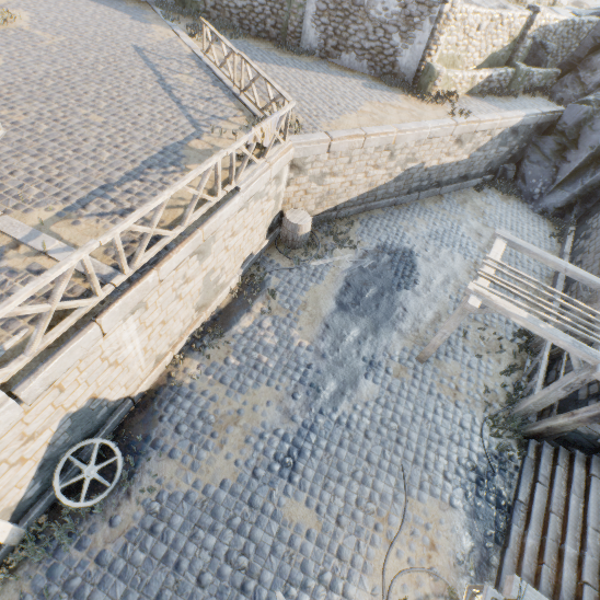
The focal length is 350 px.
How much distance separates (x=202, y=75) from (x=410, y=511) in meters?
15.1

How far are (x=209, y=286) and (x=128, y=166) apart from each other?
3.49 metres

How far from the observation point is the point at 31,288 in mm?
4437

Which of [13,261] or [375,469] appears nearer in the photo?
[13,261]

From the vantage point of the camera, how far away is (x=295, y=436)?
8.32 meters

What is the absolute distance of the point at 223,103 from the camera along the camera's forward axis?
11.5m

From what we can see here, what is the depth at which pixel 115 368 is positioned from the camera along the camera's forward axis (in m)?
6.85

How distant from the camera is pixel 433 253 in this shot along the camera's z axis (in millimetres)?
13688

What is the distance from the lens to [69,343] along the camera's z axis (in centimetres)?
532

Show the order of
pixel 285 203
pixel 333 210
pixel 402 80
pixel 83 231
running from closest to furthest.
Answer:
1. pixel 83 231
2. pixel 285 203
3. pixel 333 210
4. pixel 402 80

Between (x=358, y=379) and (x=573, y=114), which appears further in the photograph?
(x=573, y=114)

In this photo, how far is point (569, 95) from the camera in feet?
56.0

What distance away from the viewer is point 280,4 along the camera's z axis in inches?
608

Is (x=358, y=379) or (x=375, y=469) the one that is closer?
(x=375, y=469)

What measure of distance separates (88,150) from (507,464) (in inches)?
511

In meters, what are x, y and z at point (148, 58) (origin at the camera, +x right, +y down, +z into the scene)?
(-5.68, -9.02, 12.83)

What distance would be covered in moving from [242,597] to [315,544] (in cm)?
159

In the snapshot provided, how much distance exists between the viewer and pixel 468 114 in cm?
1385

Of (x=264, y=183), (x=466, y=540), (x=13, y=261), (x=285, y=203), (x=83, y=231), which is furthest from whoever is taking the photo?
(x=285, y=203)

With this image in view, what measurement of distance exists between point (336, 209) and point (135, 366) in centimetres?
941

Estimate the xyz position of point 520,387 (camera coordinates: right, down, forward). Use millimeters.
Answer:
(6237, 2459, 10099)

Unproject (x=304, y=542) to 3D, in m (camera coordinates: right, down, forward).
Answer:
(0.09, 4.81, 7.04)

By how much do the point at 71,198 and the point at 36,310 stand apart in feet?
12.4
